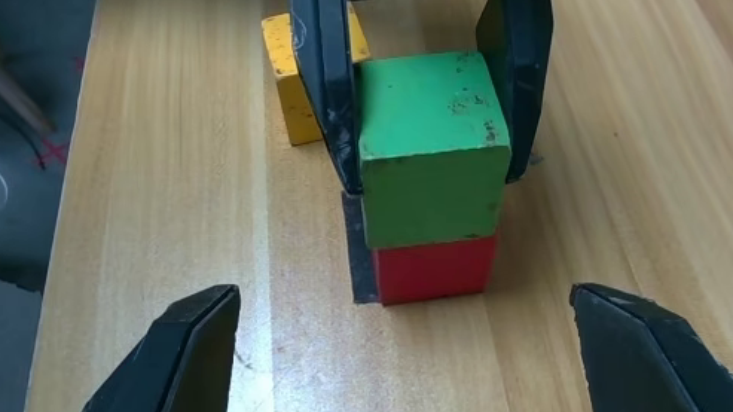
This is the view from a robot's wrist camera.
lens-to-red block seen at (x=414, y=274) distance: 0.20 metres
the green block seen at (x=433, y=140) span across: 0.04 metres
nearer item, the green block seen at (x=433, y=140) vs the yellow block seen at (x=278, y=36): the green block
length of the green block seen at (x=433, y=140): 0.05 metres
